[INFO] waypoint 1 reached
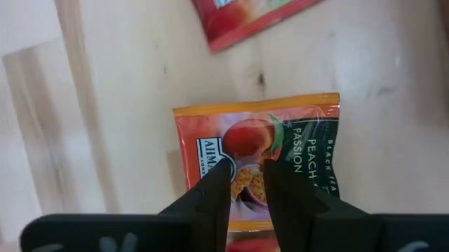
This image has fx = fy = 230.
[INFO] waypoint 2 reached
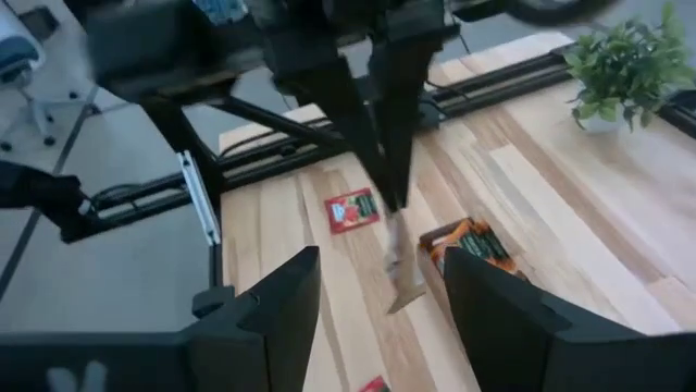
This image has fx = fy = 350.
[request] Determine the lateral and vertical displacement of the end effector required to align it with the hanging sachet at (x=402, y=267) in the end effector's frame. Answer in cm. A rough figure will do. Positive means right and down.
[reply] (1, 3)
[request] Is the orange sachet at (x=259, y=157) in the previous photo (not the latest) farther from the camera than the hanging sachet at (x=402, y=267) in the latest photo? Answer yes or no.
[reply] no
